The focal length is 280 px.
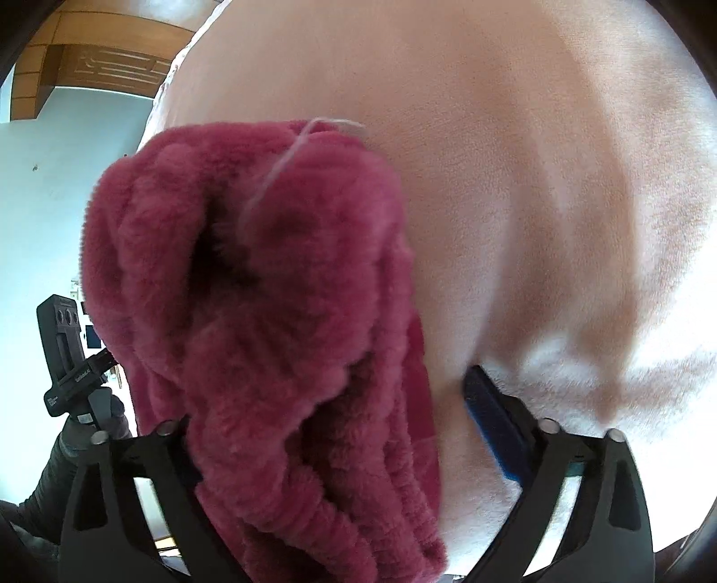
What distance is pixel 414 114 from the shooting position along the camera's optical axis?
0.091 meters

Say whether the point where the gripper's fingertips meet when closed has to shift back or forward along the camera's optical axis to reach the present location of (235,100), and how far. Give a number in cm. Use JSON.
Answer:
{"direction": "forward", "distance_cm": 3.3}

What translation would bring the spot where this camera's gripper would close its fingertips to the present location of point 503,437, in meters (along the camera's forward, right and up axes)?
(-0.059, 0.046, -0.010)

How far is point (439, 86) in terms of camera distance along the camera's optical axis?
0.269ft

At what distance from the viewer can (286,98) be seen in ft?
0.422

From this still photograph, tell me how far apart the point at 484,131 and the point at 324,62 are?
9.6 centimetres

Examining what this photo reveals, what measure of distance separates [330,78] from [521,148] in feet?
0.324

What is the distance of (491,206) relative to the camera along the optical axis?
0.085 meters

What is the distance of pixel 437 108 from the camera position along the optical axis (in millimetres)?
86

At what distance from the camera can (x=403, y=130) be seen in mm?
97

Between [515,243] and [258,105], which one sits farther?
[258,105]

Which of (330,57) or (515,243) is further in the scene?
(330,57)

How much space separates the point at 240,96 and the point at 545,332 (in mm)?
240

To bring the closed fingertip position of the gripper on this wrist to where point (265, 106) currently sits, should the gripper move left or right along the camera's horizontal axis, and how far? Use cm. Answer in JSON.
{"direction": "left", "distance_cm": 6.0}

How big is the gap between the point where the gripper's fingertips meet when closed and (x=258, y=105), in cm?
17.5

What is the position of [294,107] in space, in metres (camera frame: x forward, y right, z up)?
(0.125, -0.035, 0.102)

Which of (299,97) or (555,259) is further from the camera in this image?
(299,97)

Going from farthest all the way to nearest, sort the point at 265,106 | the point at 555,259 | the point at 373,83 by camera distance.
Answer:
the point at 265,106
the point at 373,83
the point at 555,259

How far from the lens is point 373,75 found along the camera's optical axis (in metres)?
0.095

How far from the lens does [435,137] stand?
91 millimetres

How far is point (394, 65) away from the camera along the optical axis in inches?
3.50

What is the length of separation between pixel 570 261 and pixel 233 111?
9.08 inches

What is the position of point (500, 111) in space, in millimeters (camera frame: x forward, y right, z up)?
(74, 53, 66)

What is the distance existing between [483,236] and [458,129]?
4.2cm

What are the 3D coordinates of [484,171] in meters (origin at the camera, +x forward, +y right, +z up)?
(0.084, 0.046, 0.043)

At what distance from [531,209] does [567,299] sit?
0.109 ft

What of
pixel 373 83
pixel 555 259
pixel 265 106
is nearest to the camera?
pixel 555 259
